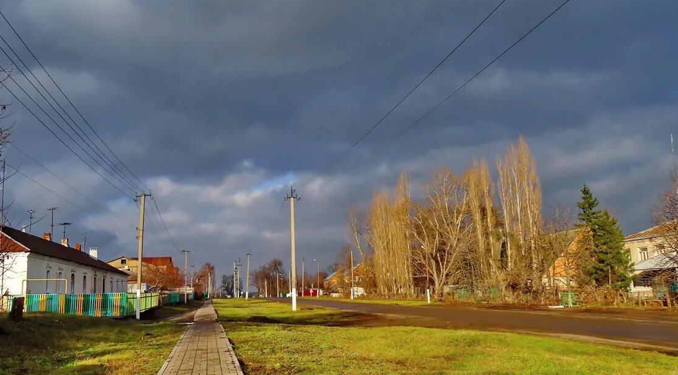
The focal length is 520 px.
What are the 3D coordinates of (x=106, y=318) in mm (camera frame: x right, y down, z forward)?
(-12539, 7055, 27706)

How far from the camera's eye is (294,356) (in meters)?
11.5

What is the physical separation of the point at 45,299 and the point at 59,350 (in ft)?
54.3

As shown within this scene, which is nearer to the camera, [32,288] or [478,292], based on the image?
[32,288]

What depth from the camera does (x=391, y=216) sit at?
67.6m

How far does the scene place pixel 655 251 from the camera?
42804 millimetres

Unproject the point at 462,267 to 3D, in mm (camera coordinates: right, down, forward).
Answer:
(13606, 8806, 56851)

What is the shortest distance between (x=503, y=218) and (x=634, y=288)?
14.0m

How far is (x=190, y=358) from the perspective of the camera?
439 inches

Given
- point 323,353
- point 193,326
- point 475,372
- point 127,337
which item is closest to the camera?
point 475,372

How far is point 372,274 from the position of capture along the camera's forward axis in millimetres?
74854

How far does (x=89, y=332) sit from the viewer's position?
1882 centimetres

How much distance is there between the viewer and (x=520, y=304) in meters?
42.2

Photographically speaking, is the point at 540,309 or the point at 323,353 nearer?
the point at 323,353

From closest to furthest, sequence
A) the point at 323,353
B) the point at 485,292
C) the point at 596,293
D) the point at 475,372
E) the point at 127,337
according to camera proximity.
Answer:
1. the point at 475,372
2. the point at 323,353
3. the point at 127,337
4. the point at 596,293
5. the point at 485,292

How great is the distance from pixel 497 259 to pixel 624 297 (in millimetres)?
12229

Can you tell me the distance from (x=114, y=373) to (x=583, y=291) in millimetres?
37803

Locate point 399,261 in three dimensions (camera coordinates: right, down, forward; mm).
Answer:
(7690, 9417, 65818)

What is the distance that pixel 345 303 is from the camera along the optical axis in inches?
2166

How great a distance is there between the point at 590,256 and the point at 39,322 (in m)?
38.6

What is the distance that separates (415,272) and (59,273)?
4072 centimetres

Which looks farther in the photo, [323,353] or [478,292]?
[478,292]

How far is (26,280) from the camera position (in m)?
30.6
